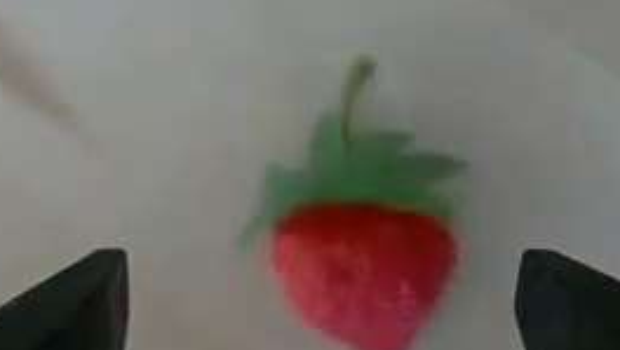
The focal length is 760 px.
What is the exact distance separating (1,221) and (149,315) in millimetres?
38

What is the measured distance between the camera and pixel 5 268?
160mm

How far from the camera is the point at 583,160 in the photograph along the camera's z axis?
17.0 cm

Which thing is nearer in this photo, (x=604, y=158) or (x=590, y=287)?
(x=590, y=287)

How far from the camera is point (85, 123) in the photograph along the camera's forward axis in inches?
6.33

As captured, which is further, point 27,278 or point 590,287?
point 27,278

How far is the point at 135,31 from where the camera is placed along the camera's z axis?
0.16 metres

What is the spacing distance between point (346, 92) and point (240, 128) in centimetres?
2.4

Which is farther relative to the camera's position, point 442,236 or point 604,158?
point 604,158

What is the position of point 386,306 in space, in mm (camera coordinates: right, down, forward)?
(12, 21, 125)

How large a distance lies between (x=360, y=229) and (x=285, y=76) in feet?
0.16

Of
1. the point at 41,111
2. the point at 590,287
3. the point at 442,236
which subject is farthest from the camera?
the point at 41,111

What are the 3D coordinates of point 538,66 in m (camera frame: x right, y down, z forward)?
(0.050, -0.024, 0.168)

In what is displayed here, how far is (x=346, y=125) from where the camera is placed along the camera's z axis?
0.542 feet

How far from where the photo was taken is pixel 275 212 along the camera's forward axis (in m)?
0.16

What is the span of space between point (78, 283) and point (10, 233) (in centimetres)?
7.9

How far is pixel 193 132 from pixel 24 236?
0.04m

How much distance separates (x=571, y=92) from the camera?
16.9 centimetres

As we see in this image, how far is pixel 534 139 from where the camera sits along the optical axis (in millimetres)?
168

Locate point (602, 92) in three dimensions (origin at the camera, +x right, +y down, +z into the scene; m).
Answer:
(0.064, -0.018, 0.169)

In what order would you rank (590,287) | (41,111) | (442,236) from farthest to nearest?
(41,111), (442,236), (590,287)

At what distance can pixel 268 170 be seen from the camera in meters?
0.16

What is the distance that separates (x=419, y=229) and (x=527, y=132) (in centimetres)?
5.3
